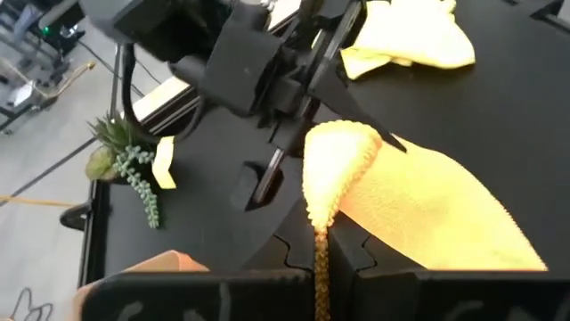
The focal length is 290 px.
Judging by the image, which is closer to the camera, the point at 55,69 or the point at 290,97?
the point at 290,97

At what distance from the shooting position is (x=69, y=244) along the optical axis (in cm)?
203.7

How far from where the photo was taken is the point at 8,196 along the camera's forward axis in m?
2.792

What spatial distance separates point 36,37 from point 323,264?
17.840 ft

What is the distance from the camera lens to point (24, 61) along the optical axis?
372.1cm

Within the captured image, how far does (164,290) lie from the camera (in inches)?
1.40

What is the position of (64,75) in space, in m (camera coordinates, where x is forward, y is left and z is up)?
(3.715, 2.905, 1.143)

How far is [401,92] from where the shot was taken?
14.86 inches

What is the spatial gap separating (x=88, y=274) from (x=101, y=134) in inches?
9.17

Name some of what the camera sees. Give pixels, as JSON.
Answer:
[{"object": "orange towel", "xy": [318, 234]}]

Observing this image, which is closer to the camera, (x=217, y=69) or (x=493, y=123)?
(x=217, y=69)

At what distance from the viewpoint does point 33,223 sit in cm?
238.5

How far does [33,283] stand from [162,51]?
2645mm

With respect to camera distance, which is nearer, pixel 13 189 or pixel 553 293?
pixel 553 293

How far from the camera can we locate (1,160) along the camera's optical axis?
3.312 m

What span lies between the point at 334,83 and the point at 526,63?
0.270 m

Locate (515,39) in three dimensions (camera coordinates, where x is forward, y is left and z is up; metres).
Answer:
(0.339, -0.272, 0.147)

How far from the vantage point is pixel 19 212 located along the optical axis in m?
2.572
